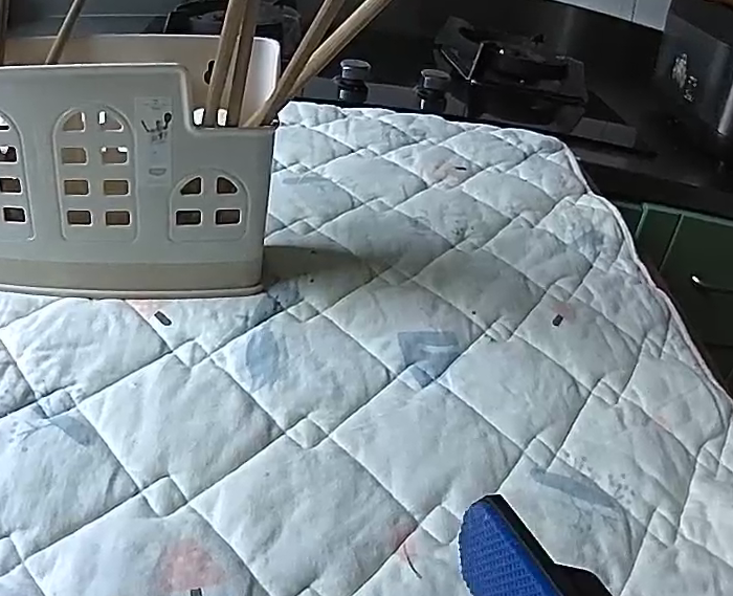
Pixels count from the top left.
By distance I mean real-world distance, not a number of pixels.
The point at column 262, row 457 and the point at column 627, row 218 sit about 67.8 cm from each other.
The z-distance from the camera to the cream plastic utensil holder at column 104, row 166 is 31.9 cm.
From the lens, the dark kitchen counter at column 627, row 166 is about 78.9 cm away.
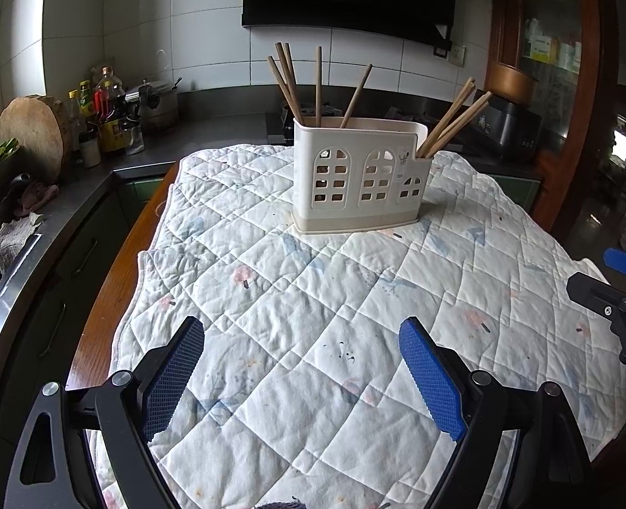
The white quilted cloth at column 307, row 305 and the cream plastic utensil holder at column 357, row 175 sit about 16.9 cm from each other.
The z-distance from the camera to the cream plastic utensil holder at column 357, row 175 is 33.5 cm.
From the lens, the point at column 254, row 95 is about 99.9 cm away.
